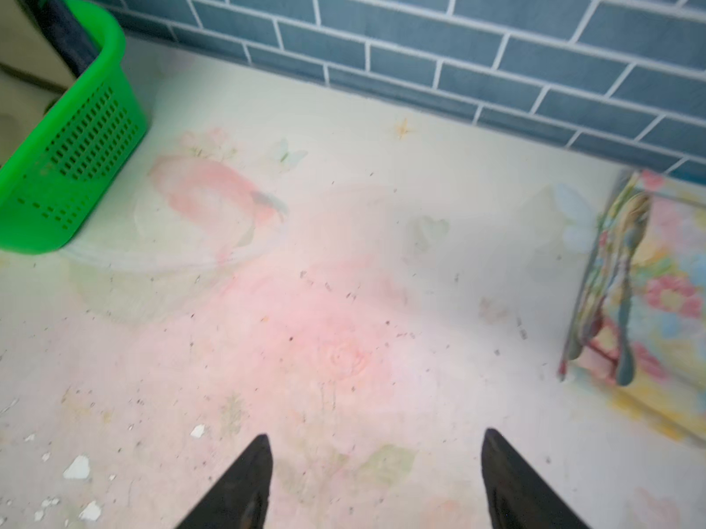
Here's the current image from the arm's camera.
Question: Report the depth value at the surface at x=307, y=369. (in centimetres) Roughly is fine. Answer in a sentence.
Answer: Along the camera's viewing axis, the surface at x=307, y=369 is 28 cm out.

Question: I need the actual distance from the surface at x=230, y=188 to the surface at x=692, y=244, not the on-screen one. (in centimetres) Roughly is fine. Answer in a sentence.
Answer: The estimated distance from the surface at x=692, y=244 to the surface at x=230, y=188 is 48 cm.

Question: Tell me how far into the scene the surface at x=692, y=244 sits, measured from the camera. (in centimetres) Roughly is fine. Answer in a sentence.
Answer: Measured from the camera, the surface at x=692, y=244 is 27 cm away.

